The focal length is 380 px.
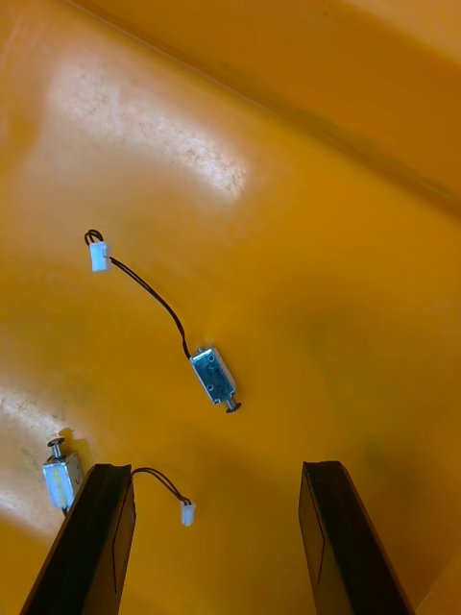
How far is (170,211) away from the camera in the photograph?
0.503 ft

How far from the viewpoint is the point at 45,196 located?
15.7 centimetres

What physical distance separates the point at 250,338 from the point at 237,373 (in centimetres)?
1.6

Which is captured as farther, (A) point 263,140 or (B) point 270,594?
(B) point 270,594

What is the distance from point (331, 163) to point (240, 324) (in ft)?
0.239

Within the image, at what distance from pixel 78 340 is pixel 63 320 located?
1.1 cm

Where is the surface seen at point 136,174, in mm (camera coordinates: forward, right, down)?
(153, -34, -50)

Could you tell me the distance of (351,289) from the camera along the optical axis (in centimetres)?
15.1

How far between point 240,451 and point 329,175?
0.392 feet

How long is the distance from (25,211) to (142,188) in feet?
0.169

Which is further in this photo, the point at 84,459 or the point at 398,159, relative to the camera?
the point at 84,459

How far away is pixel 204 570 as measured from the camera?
0.556ft

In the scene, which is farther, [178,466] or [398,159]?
[178,466]

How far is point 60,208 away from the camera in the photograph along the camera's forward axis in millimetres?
157

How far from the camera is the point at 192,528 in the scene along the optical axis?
0.550 ft

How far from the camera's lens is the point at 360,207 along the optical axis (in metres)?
0.147

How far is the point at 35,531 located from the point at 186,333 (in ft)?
0.394

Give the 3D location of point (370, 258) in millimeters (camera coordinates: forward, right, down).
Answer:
(149, 59, -16)

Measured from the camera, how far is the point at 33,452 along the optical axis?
17.0cm

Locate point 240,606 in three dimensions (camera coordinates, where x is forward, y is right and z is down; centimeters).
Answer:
(17.0, 0.9, 14.1)

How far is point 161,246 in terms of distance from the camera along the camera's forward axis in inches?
6.10
